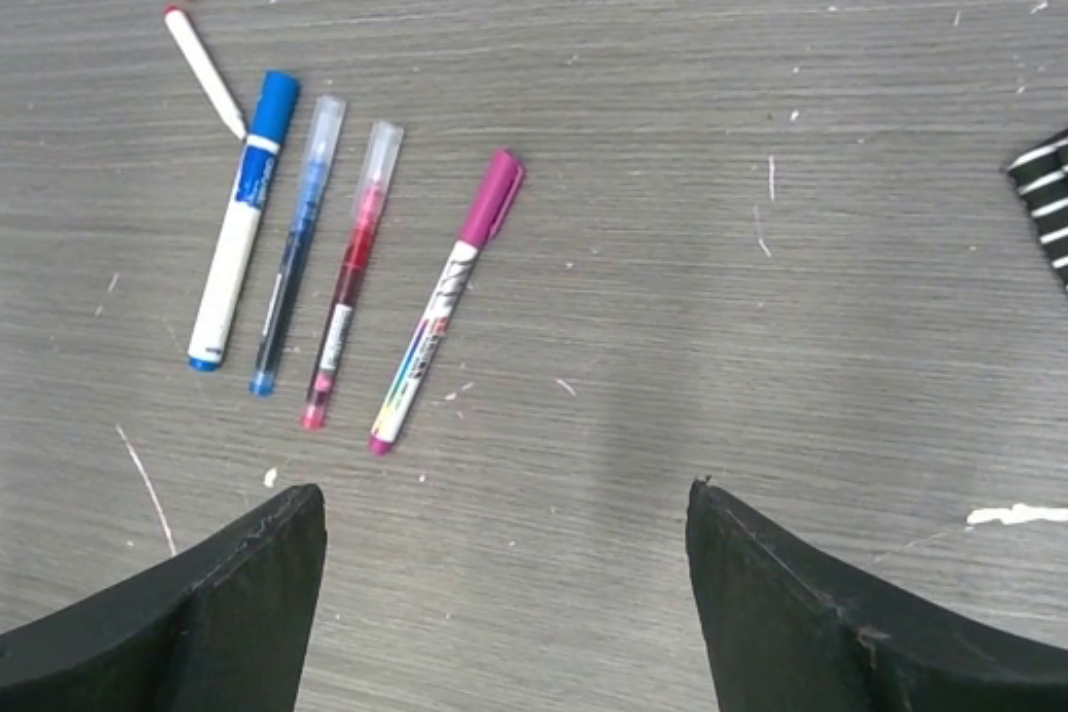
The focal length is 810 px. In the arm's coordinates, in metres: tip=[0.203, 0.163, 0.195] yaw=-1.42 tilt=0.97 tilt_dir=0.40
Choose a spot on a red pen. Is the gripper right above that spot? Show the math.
Red pen: at (385, 138)
Spot straight below the gripper: (659, 466)
Gap right in the image ≈ -0.116 m
Gap up in the image ≈ 0.144 m
Image right, in the arm's axes = (cos(yaw), sin(yaw)) = (cos(-1.42), sin(-1.42)) = (0.150, -0.989)
Image up, in the arm's axes = (-sin(yaw), cos(yaw)) = (0.989, 0.150)
Move = gap right × image right + gap up × image up = -0.116 × (0.150, -0.989) + 0.144 × (0.989, 0.150) = (0.125, 0.136) m
Target = tip + move = (0.203, 0.163) + (0.125, 0.136) = (0.328, 0.299) m
Distance to move = √(0.125² + 0.136²) = 0.185 m
Lined up (within 0.02 m)? 0.185 ≥ 0.02, so no
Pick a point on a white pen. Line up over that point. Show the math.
White pen: at (180, 25)
Spot straight below the gripper: (659, 466)
Gap right in the image ≈ -0.229 m
Gap up in the image ≈ 0.215 m
Image right, in the arm's axes = (cos(yaw), sin(yaw)) = (cos(-1.42), sin(-1.42)) = (0.150, -0.989)
Image up, in the arm's axes = (-sin(yaw), cos(yaw)) = (0.989, 0.150)
Move = gap right × image right + gap up × image up = -0.229 × (0.150, -0.989) + 0.215 × (0.989, 0.150) = (0.178, 0.259) m
Target = tip + move = (0.203, 0.163) + (0.178, 0.259) = (0.381, 0.422) m
Distance to move = √(0.178² + 0.259²) = 0.314 m
Lined up before moving (within 0.02 m)? 0.314 ≥ 0.02, so no
